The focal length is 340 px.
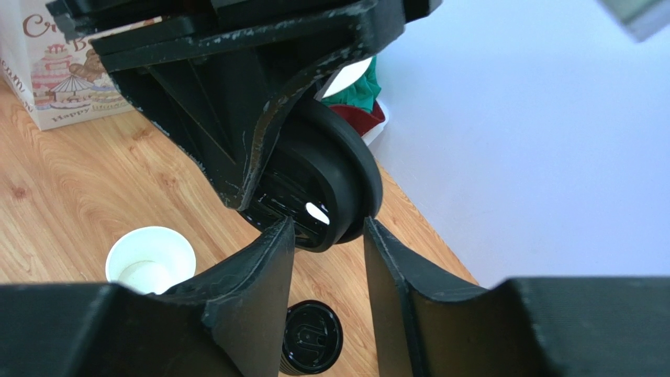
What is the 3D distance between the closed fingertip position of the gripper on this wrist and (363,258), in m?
0.506

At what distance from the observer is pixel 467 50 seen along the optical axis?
22.94 inches

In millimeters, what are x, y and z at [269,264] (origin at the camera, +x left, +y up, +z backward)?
(17, -21, -94)

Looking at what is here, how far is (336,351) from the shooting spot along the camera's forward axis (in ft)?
1.438

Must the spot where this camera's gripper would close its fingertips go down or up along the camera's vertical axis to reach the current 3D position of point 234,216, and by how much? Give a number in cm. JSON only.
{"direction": "down", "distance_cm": 3.0}

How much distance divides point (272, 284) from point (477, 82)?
1.997 ft

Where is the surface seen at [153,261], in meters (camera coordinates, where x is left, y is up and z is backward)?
(0.235, -0.098, -0.445)

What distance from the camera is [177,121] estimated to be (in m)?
0.133

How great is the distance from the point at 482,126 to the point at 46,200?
68.2 centimetres

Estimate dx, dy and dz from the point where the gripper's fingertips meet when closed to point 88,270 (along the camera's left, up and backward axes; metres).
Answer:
(0.295, -0.085, -0.259)

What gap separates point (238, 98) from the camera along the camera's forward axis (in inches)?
4.39

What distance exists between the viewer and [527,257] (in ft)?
2.220

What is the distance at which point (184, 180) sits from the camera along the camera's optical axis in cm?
52.8

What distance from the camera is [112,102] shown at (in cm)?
48.7

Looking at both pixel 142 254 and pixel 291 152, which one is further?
pixel 142 254

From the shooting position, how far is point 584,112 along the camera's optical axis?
52.1 cm

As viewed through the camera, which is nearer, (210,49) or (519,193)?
(210,49)

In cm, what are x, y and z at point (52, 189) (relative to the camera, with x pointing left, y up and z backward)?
(35.8, -0.3, -42.9)

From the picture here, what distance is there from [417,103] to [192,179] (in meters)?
0.448

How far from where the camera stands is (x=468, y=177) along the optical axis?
68.0 centimetres

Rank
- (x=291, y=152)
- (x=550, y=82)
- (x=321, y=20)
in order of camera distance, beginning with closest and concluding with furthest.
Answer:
(x=321, y=20) → (x=291, y=152) → (x=550, y=82)

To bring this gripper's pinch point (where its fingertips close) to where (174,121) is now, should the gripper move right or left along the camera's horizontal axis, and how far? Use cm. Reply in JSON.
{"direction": "left", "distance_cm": 6.1}

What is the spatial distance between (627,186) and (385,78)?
45.4 centimetres

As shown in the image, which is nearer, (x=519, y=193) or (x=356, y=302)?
(x=356, y=302)

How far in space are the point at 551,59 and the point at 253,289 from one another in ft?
2.005

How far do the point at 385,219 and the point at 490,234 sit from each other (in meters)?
0.221

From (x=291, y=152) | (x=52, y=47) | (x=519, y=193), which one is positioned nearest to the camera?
(x=291, y=152)
